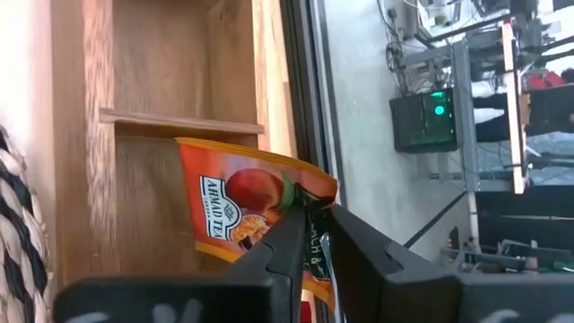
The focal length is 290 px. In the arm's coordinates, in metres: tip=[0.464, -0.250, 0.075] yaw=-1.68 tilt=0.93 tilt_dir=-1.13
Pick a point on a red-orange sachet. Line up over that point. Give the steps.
Red-orange sachet: at (235, 205)
Spot straight below the gripper: (194, 201)
Offset right in the image ≈ -0.021 m (as if seen from straight overhead; perspective puts the point's pixel right of the landing spot)
Offset up in the image ≈ 0.003 m
Image right, in the arm's axes = (cos(yaw), sin(yaw)) = (cos(-1.68), sin(-1.68)) = (-0.109, -0.994)
Image up, in the arm's axes = (-sin(yaw), cos(yaw)) = (0.994, -0.109)
Move = offset right · image right + offset up · image up = -0.021 · (-0.109, -0.994) + 0.003 · (0.994, -0.109) = (0.005, 0.021) m
New position = tip + move = (0.464, -0.250) + (0.005, 0.021) = (0.469, -0.229) m
Distance to move = √(0.005² + 0.021²) = 0.022 m
Lined up before moving (within 0.02 m)? 0.022 ≥ 0.02, so no
